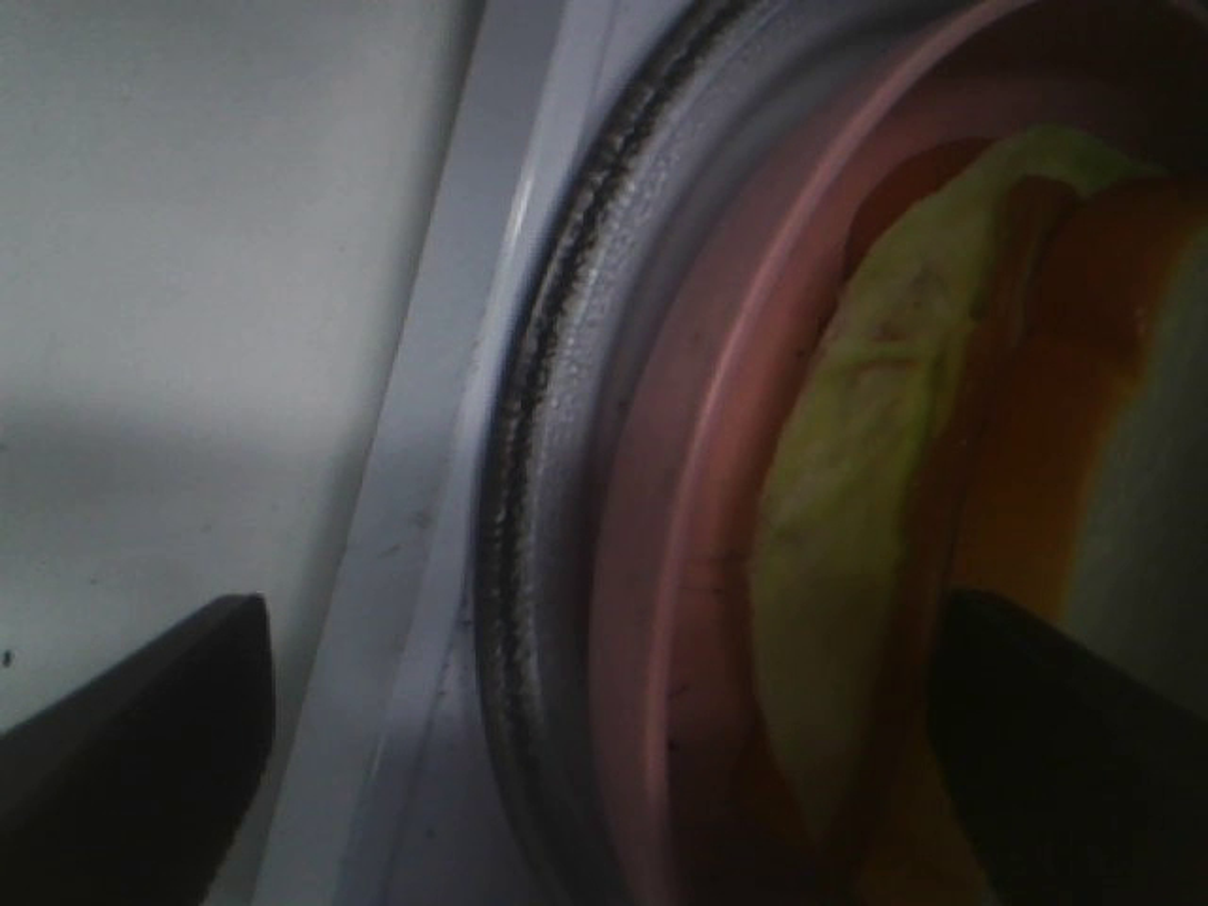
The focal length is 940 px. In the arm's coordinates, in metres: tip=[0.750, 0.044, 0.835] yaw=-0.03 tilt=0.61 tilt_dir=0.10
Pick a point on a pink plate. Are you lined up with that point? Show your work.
Pink plate: pixel (663, 565)
Going straight down, the gripper lands at: (479, 566)
Gap right in the image ~ 0.011 m
Gap up in the image ~ 0.009 m
Image right, in the arm's axes = (cos(yaw), sin(yaw)) = (cos(-0.03), sin(-0.03)) = (1.000, -0.030)
Image up, in the arm's axes = (-sin(yaw), cos(yaw)) = (0.030, 1.000)
Move = gap right * image right + gap up * image up = 0.011 * (1.000, -0.030) + 0.009 * (0.030, 1.000) = (0.011, 0.009) m
New position = tip + move = (0.750, 0.044) + (0.011, 0.009) = (0.761, 0.053) m
Distance to move = sqrt(0.011**2 + 0.009**2) = 0.014 m
Lined up (within 0.02 m)? 0.014 < 0.02, so yes
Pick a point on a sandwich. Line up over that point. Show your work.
Sandwich: pixel (859, 435)
Going straight down, the gripper lands at: (479, 566)
Gap right in the image ~ 0.064 m
Gap up in the image ~ 0.016 m
Image right, in the arm's axes = (cos(yaw), sin(yaw)) = (cos(-0.03), sin(-0.03)) = (1.000, -0.030)
Image up, in the arm's axes = (-sin(yaw), cos(yaw)) = (0.030, 1.000)
Move = gap right * image right + gap up * image up = 0.064 * (1.000, -0.030) + 0.016 * (0.030, 1.000) = (0.064, 0.014) m
New position = tip + move = (0.750, 0.044) + (0.064, 0.014) = (0.814, 0.058) m
Distance to move = sqrt(0.064**2 + 0.014**2) = 0.066 m
Lined up to begin with (within 0.02 m)? 0.066 >= 0.02, so no
